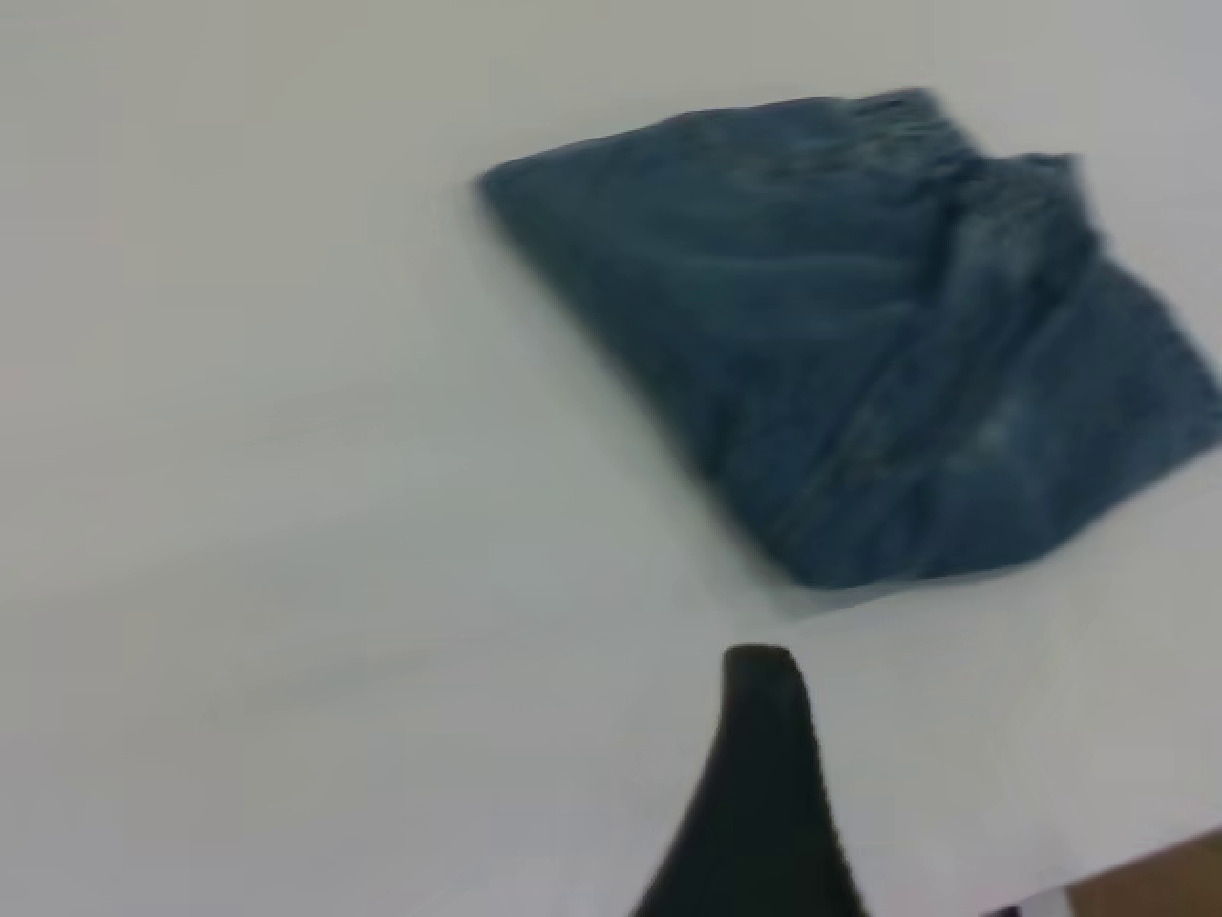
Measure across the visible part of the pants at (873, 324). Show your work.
Actual size ~ 27.0 cm
Edge pixels: (728, 109), (1032, 558)
Apparent size = sqrt((1032 - 728)**2 + (558 - 109)**2) = 542 px
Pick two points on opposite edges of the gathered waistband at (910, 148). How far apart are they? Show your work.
Actual size ~ 18.9 cm
Edge pixels: (719, 111), (1075, 180)
Apparent size = sqrt((1075 - 719)**2 + (180 - 111)**2) = 363 px
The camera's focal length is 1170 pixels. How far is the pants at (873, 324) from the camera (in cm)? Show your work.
Distance from the camera = focal length * actual size / apparent size = 1170 * 27.0 / 542 = 58.3 cm
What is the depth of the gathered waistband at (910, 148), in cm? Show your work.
Distance from the camera = focal length * actual size / apparent size = 1170 * 18.9 / 363 = 60.9 cm
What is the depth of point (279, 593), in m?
0.469
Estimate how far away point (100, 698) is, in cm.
43.9
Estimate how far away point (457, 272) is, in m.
0.556
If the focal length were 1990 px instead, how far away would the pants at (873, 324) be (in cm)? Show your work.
Distance from the camera = focal length * actual size / apparent size = 1990 * 27.0 / 542 = 99.1 cm
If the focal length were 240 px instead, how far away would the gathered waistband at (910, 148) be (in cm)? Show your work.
Distance from the camera = focal length * actual size / apparent size = 240 * 18.9 / 363 = 12.5 cm
